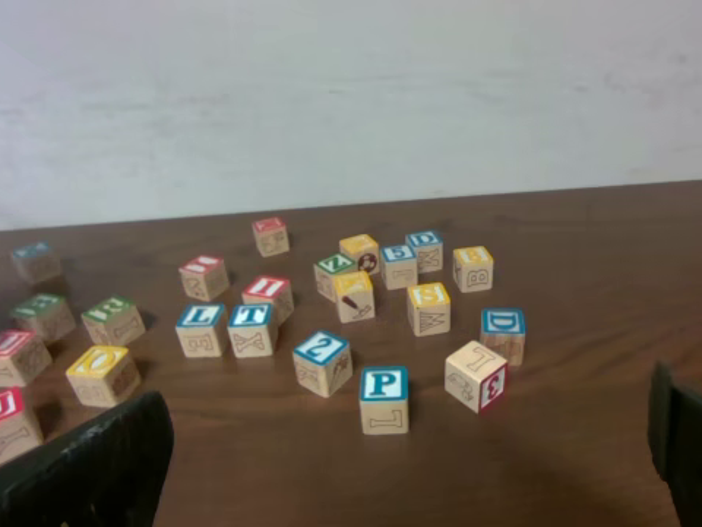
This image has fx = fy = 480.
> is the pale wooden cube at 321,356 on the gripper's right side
Nope.
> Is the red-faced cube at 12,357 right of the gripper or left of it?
Left.
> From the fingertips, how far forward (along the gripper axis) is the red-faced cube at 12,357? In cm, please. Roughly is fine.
20 centimetres.
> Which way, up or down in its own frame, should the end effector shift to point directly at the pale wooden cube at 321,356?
Down.
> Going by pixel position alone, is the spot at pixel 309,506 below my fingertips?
Yep.
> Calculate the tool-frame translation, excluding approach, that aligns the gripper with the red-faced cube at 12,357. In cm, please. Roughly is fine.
28 centimetres left, 13 centimetres down.
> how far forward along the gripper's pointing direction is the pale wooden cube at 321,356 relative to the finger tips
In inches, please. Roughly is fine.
8 inches.
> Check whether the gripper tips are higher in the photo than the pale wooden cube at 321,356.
Nope.
